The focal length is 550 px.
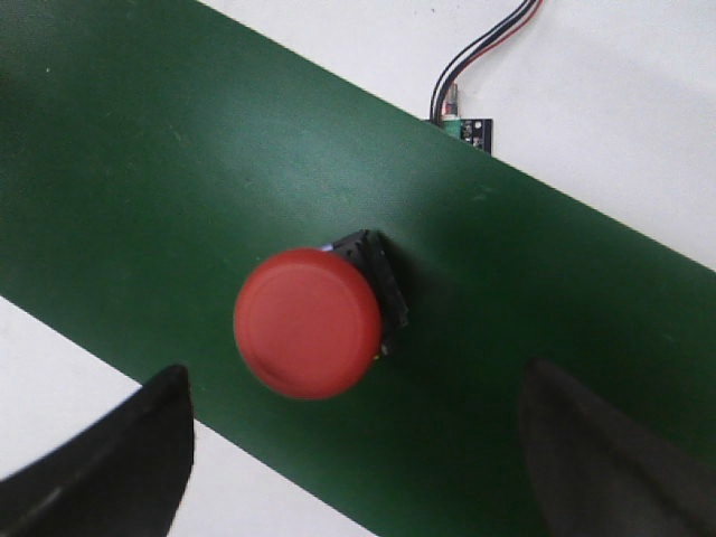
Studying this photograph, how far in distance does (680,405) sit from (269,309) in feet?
0.492

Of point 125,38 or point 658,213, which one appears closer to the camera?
point 125,38

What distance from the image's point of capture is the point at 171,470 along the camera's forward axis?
10.0cm

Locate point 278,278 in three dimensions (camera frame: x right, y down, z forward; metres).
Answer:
(-0.019, 0.006, 0.136)

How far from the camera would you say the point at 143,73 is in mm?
220

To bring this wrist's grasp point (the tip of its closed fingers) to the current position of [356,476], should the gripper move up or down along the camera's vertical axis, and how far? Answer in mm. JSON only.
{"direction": "down", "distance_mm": 54}

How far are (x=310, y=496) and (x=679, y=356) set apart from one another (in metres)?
0.195

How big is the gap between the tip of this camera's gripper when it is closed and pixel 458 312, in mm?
95

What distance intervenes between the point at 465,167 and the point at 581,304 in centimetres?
6.3

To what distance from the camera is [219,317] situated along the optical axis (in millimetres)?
221

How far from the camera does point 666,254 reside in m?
0.189

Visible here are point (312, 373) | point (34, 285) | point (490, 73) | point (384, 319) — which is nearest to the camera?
point (312, 373)

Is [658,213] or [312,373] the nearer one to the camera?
[312,373]

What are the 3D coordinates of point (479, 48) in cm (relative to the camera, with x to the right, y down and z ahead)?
(5.5, -9.1, 24.3)

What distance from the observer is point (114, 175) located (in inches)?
8.86

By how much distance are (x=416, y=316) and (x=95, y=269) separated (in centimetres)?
13.4

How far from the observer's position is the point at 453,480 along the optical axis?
0.209m

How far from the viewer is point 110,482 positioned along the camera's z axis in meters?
0.079

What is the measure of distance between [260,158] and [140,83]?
0.058m

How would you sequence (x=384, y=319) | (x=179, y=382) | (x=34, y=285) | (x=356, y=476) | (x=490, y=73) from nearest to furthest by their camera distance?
(x=179, y=382), (x=384, y=319), (x=356, y=476), (x=34, y=285), (x=490, y=73)

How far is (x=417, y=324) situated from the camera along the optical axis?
0.207 metres

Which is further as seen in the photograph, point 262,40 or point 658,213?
point 658,213

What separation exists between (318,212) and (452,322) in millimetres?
65

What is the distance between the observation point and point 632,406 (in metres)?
0.195

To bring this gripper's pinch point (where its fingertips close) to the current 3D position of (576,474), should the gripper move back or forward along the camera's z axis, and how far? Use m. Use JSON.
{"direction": "back", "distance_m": 0.026}

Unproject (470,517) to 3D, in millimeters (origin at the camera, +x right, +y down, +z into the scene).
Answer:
(43, 98, 209)

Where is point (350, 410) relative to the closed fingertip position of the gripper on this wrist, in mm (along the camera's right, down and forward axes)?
(-5, 28, 97)
